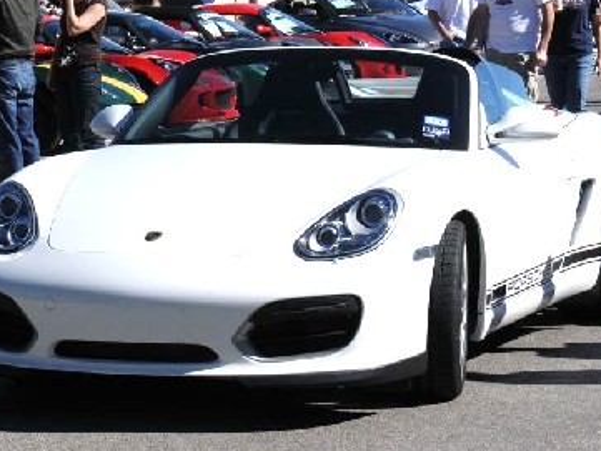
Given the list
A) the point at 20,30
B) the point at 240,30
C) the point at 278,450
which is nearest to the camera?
the point at 278,450

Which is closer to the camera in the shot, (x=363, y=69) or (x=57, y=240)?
(x=57, y=240)

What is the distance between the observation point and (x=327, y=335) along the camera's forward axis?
6962 mm

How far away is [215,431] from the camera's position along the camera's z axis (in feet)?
22.7

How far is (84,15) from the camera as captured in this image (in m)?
13.8

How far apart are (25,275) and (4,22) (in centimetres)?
618

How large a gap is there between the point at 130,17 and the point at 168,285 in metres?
16.8

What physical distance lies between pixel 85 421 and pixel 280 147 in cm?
133

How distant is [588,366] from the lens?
26.8ft

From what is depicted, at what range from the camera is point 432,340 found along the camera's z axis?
7224mm

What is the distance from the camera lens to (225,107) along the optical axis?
8.26 meters

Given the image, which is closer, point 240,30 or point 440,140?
point 440,140

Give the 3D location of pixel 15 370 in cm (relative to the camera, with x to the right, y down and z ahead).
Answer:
(-91, 46, 712)

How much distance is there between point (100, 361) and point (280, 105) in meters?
1.56

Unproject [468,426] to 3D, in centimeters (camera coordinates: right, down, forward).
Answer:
(52, 63, 700)

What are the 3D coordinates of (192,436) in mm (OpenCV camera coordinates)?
(-330, 645, 6840)

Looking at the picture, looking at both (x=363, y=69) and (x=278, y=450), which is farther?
(x=363, y=69)

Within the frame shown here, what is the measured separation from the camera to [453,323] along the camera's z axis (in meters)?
7.24

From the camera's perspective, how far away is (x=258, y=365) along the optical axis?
691 centimetres

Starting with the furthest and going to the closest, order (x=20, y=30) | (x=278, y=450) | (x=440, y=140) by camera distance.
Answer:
(x=20, y=30) > (x=440, y=140) > (x=278, y=450)

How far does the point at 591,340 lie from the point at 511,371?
88 centimetres

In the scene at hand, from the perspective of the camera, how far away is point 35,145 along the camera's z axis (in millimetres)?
13466

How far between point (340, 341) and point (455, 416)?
0.49 meters
